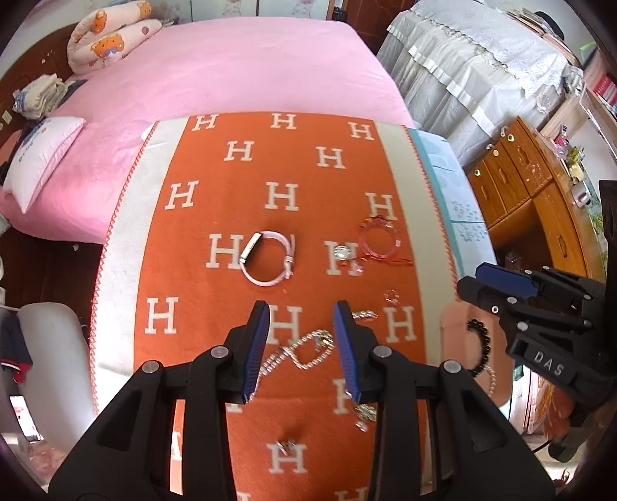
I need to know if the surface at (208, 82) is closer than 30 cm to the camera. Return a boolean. False
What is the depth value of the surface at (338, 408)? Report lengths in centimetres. 23 cm
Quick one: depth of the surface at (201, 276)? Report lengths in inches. 11 in
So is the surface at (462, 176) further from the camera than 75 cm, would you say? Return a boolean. False
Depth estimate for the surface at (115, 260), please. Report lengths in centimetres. 26 cm
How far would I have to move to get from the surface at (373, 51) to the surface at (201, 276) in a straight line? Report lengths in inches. 140 in
